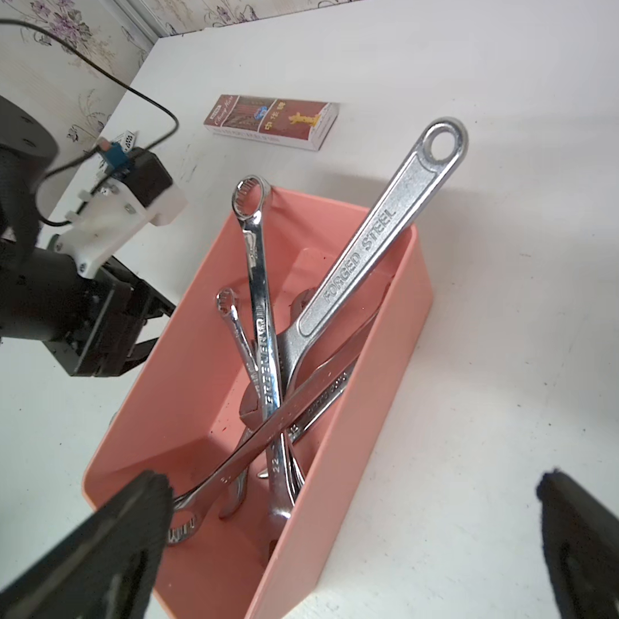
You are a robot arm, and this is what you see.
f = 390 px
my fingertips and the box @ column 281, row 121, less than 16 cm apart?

no

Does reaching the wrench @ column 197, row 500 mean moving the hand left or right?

left

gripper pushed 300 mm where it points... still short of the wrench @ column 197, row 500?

no

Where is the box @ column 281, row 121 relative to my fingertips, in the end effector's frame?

left: 7.2 cm, up: 3.7 cm, forward: 40.0 cm

